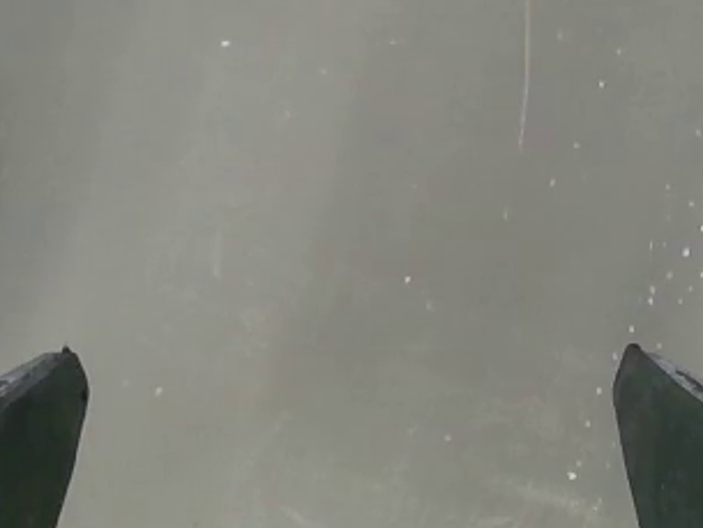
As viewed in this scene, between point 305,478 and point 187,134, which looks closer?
point 305,478

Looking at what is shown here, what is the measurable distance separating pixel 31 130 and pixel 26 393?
1.438 feet

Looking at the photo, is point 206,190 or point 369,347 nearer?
point 369,347

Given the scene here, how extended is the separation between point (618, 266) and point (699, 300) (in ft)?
0.12

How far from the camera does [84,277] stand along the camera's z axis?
491 millimetres

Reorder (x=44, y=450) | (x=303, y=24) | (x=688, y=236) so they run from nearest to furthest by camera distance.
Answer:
(x=44, y=450) < (x=688, y=236) < (x=303, y=24)

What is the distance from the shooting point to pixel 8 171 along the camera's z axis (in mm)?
529

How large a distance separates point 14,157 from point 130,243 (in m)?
0.10

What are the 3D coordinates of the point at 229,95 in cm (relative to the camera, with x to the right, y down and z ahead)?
(-6.4, -8.8, 47.3)

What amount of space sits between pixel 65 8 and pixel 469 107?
26.5cm

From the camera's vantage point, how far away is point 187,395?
0.45 metres

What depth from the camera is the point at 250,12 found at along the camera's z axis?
478mm

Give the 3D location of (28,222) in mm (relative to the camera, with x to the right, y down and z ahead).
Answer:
(-183, -24, 515)

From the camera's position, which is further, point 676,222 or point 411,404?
point 411,404

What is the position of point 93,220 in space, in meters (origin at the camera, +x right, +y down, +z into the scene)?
(-0.141, -0.024, 0.497)

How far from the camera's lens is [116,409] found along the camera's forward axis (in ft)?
1.53

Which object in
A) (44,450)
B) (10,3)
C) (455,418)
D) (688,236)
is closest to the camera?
(44,450)

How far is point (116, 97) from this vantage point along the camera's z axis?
50.5 centimetres

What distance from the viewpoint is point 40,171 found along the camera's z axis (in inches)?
20.44

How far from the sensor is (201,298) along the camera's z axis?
0.46 meters

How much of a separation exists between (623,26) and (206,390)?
0.26 m

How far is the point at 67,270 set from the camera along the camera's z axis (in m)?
0.50

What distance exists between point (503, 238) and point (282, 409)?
131 millimetres
